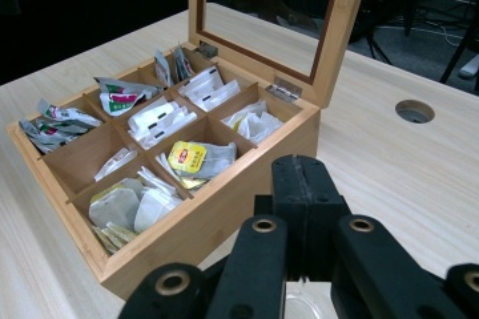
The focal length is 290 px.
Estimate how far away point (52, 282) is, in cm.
26.0
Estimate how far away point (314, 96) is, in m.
0.288
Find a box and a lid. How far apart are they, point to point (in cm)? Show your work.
Box: at (182, 238), depth ≈ 22.4 cm
Lid: at (292, 57), depth ≈ 30.5 cm
Gap in the image plane ≈ 19.2 cm
Depth gap = 30.5 − 22.4 = 8.1 cm
Total distance = √(gap in the image plane² + depth gap²) = √(19.2² + 8.1²) = 20.8 cm
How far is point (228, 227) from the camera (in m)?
0.270
